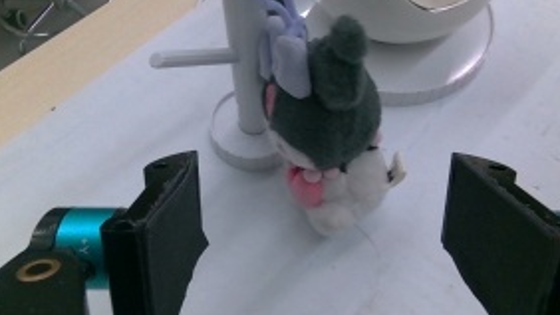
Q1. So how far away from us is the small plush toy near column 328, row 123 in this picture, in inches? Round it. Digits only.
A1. 7

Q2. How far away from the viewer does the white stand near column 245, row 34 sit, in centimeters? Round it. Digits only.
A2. 20

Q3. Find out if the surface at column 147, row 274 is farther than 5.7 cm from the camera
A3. yes

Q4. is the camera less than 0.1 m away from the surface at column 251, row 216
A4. no

